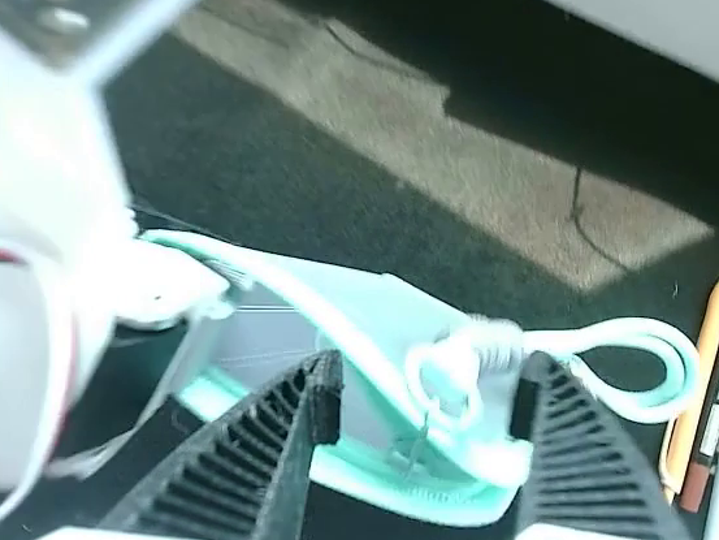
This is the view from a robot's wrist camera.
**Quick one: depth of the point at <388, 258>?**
The point at <388, 258> sits about 37.7 centimeters away.

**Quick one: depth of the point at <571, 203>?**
The point at <571, 203> sits about 37.6 centimeters away.

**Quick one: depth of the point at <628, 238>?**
The point at <628, 238> sits about 36.6 centimeters away.

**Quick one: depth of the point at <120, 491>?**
The point at <120, 491> sits about 34.2 centimeters away.

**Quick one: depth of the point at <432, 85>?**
The point at <432, 85> sits about 40.7 centimeters away.

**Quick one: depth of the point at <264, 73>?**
The point at <264, 73> sits about 41.9 centimeters away.

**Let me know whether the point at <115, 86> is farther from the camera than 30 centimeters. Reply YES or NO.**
YES

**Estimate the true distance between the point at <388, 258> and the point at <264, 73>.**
Estimated: 16.1 centimeters.

